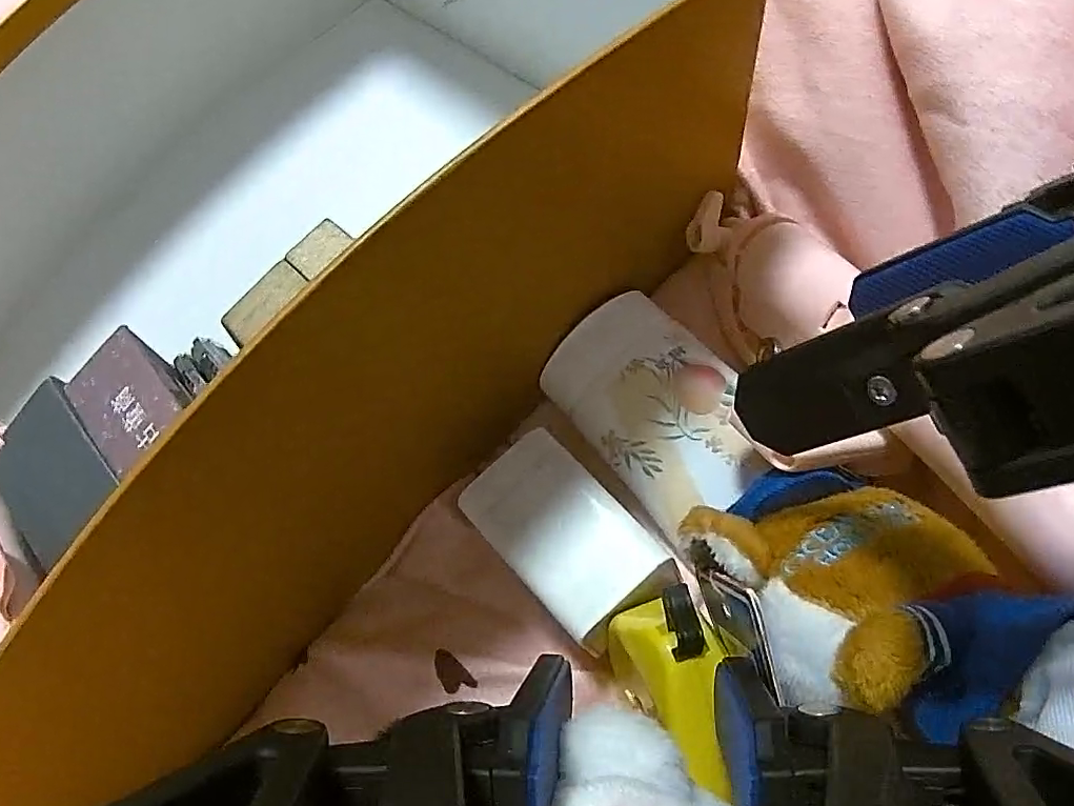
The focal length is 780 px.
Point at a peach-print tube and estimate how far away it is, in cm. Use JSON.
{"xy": [647, 399], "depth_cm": 22.6}
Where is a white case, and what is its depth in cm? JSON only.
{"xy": [559, 525], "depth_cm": 21.5}
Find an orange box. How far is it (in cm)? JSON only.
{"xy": [396, 377], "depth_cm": 17.8}
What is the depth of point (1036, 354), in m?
0.080
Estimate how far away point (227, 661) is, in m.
0.193
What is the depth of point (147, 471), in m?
0.125
